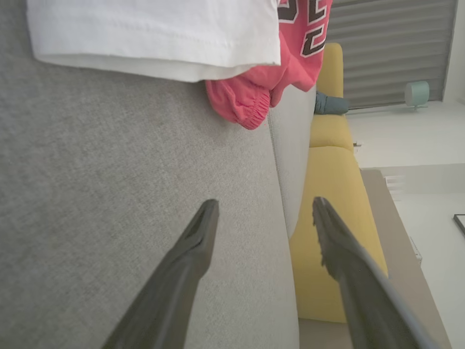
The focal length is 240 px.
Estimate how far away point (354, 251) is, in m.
0.08
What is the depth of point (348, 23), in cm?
304.3
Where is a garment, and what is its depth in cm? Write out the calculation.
Location: (185, 40)
Edge pixels: (31, 40), (278, 40)
Size in pixels = 278 - 31 = 247 px
Actual size ~ 12.1 cm
Depth = focal length * actual size / size in pixels = 240 * 12.1 / 247 = 11.8 cm
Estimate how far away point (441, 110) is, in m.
2.97
